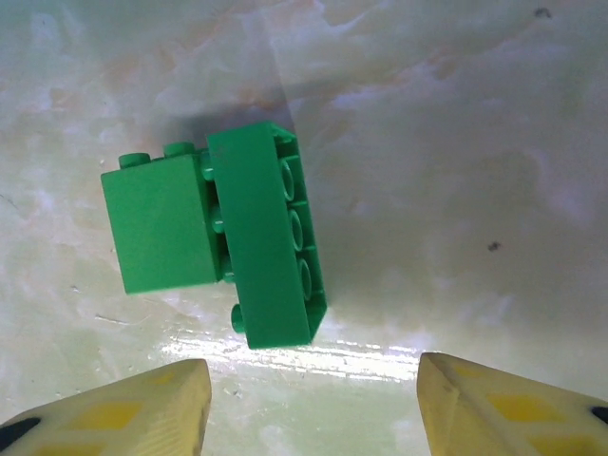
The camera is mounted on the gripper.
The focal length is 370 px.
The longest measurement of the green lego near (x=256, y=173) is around 63 millimeters.
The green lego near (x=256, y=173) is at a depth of 102 millimeters.
